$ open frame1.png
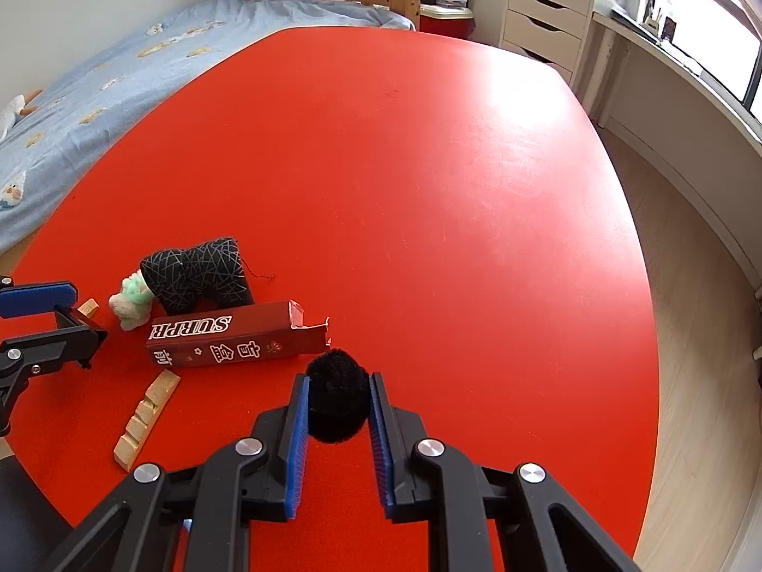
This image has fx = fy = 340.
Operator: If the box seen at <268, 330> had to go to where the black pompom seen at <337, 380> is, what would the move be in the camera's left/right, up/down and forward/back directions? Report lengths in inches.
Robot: Right 1.2 inches, then down 0.5 inches, then back 1.6 inches.
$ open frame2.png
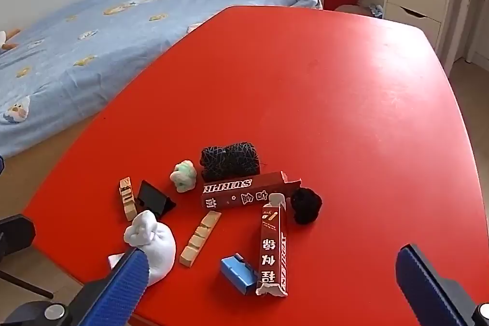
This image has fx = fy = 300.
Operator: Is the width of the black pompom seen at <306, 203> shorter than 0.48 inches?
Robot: No.
